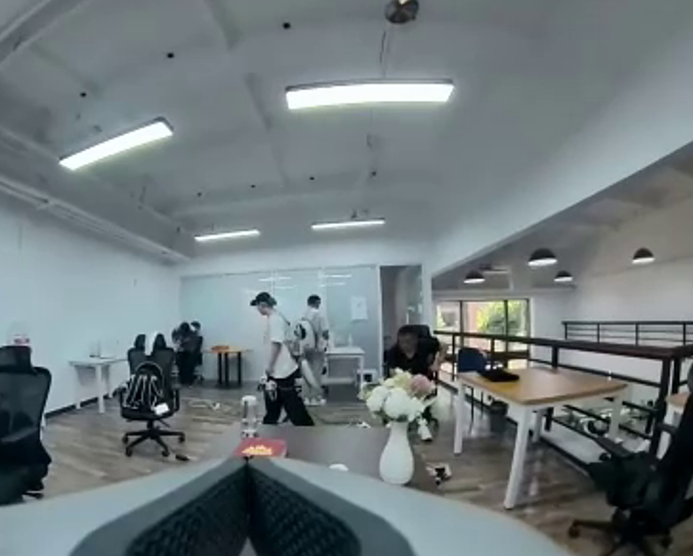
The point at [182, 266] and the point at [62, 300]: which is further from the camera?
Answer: the point at [182, 266]
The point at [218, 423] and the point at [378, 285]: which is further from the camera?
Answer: the point at [378, 285]
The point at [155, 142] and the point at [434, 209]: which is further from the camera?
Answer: the point at [434, 209]
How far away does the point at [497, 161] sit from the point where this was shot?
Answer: 3.51 m
